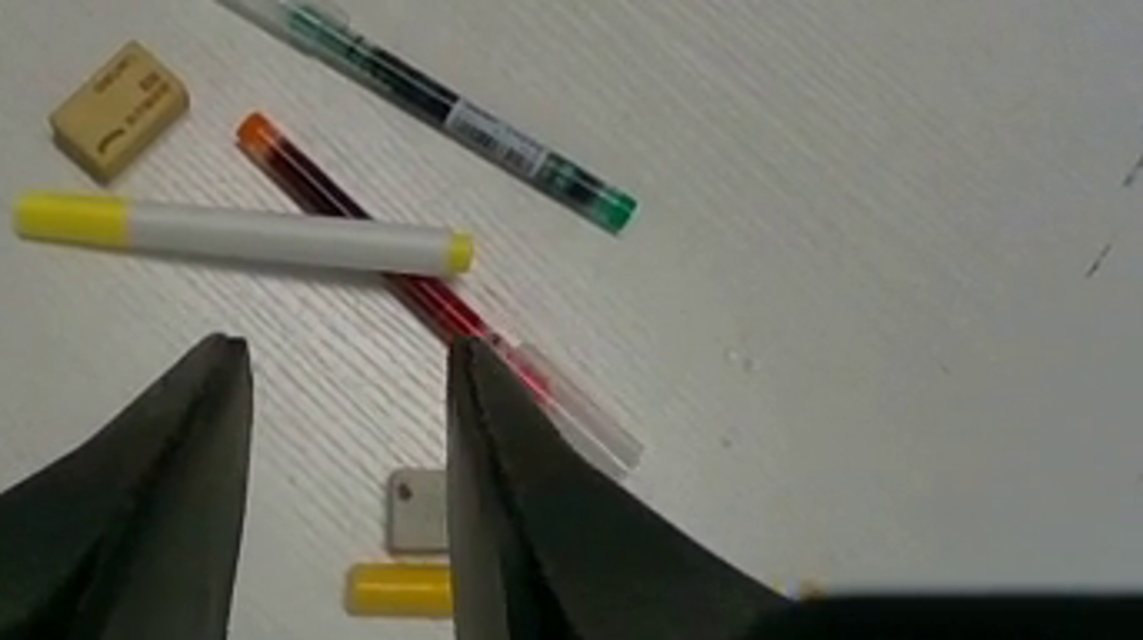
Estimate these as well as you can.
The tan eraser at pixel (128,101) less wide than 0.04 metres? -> yes
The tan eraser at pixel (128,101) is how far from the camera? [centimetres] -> 35.8 centimetres
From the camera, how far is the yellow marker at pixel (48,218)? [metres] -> 0.351 metres
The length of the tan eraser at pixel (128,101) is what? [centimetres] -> 3.4 centimetres
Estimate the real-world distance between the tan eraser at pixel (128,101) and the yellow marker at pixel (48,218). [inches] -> 1.5 inches
